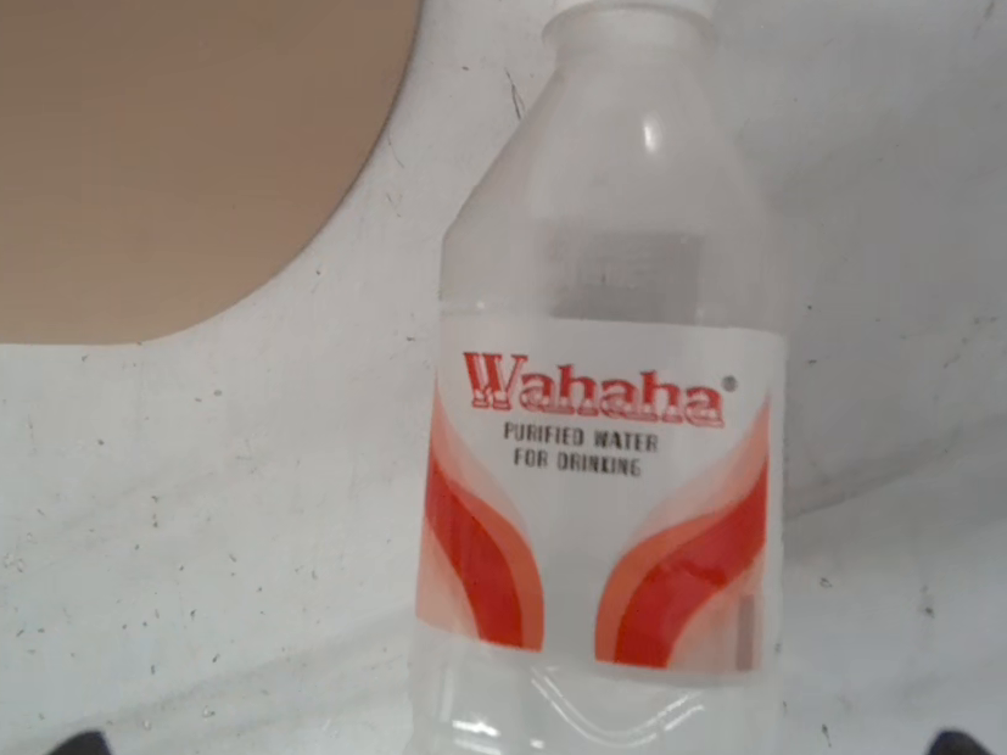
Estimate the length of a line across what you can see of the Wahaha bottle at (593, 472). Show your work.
True span ≈ 5.5 cm
Endpoints: (429, 468), (781, 478)
Span in the image = √((781 − 429)² + (478 − 468)²) = 352 px
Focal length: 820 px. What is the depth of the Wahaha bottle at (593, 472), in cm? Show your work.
Distance from the camera = focal length × true span ÷ span in the image = 820 × 5.5 ÷ 352 = 12.8 cm
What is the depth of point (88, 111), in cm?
14.0
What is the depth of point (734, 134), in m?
0.18
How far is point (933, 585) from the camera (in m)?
0.16
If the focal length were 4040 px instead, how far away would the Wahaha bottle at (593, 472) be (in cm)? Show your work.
Distance from the camera = focal length × true span ÷ span in the image = 4040 × 5.5 ÷ 352 = 63.1 cm
